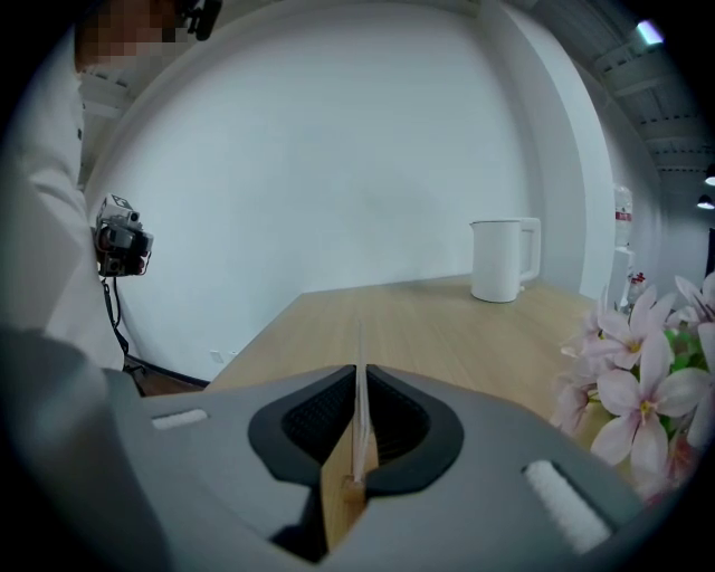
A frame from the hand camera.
Operator: How far into the scene is the point at (215, 325), counting from the camera? Give it in centimeters.
Robot: 83.4 cm
Operator: How far from the camera would you say the point at (217, 228) is? Give it in centimeters.
Robot: 67.4 cm
Operator: In this image, which is closer: the point at (218, 169) or the point at (206, 343)?
Robot: the point at (218, 169)
Operator: Range to the point at (348, 339)? Give it in centimeters.
Robot: 35.4 cm
Operator: the depth at the point at (260, 362)? Give it in centimeters.
Robot: 29.3 cm
